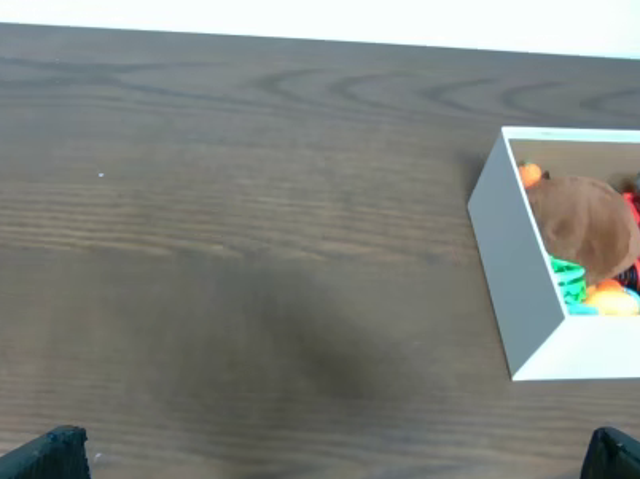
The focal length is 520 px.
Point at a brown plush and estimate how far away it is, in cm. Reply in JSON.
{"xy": [585, 218], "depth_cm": 40.8}
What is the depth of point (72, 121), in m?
0.54
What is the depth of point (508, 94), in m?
0.62
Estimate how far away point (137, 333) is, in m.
0.41
